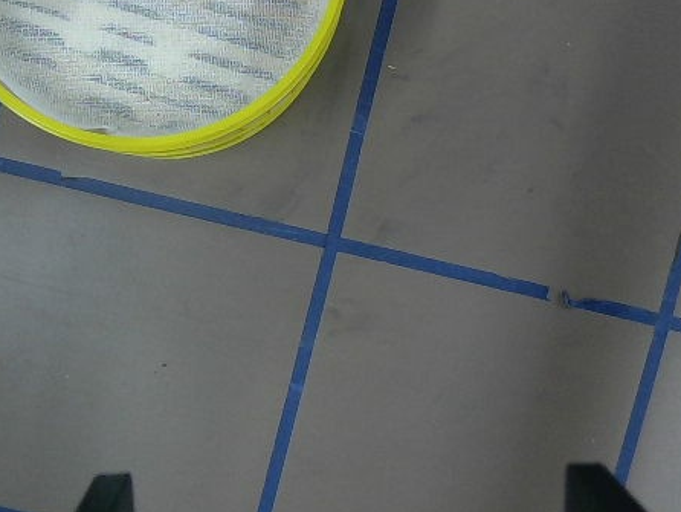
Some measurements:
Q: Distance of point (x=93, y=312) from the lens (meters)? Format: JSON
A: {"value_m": 0.479}
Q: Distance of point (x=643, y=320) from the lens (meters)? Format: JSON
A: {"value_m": 0.507}
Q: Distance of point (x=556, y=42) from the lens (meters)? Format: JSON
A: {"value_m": 0.480}
